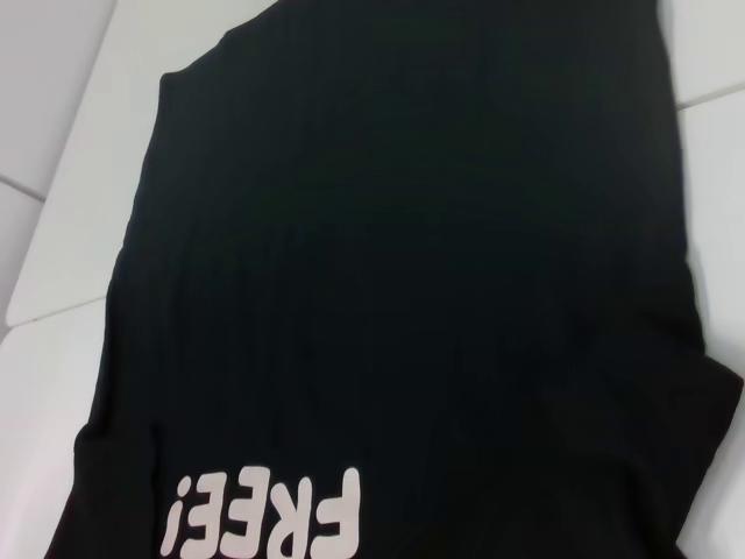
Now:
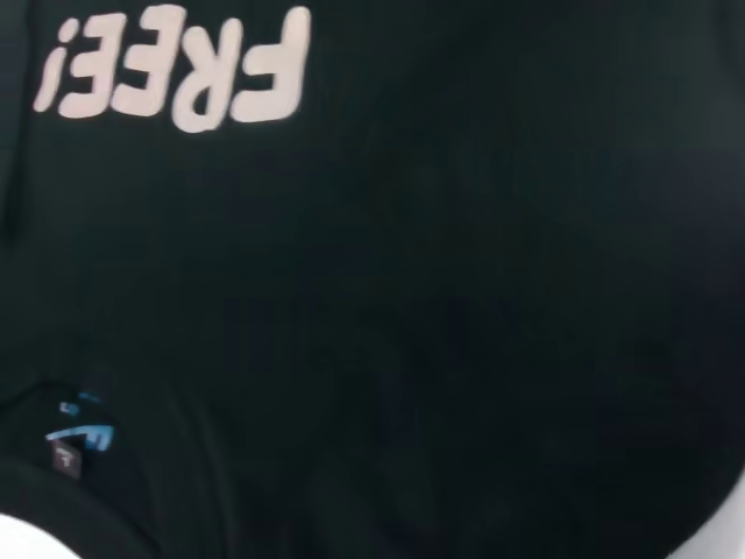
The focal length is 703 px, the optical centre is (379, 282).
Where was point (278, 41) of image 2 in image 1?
[340, 495]
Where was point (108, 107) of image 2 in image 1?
[217, 551]
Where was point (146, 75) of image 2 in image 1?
[245, 524]
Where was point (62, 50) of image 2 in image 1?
[180, 503]
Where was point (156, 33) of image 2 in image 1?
[251, 489]
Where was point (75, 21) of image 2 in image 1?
[189, 479]
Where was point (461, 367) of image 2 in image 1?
out of view
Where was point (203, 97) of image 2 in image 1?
[288, 541]
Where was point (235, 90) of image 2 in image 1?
[312, 535]
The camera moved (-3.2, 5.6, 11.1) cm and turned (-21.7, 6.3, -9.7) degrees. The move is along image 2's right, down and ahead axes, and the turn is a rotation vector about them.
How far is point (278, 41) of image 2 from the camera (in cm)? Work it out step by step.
Match in image 1: (340, 495)
Lens distortion: small
With the camera's turn undone = (340, 495) rotated by (21.7, -6.3, 9.7) degrees = (252, 209)
Parallax in y = 209 - 41 = 168 px
Pixels from centre = 209 - 282 = -73 px
Depth = (focal length × move down - pixels from centre × move ahead) / parallax = (703 × 5.6 - (-73) × 11.1) / 168 = (3936.8 - (-810.3)) / 168 = 4747.1 / 168 = 28.3 cm
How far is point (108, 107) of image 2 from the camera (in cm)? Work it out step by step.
Match in image 1: (217, 551)
Lens distortion: small
With the camera's turn undone = (217, 551) rotated by (21.7, -6.3, 9.7) degrees = (125, 241)
Parallax in y = 241 - 107 = 134 px
Pixels from centre = 241 - 282 = -41 px
Depth = (focal length × move down - pixels from centre × move ahead) / parallax = (703 × 5.6 - (-41) × 11.1) / 134 = (3936.8 - (-455.1)) / 134 = 4391.9 / 134 = 32.8 cm
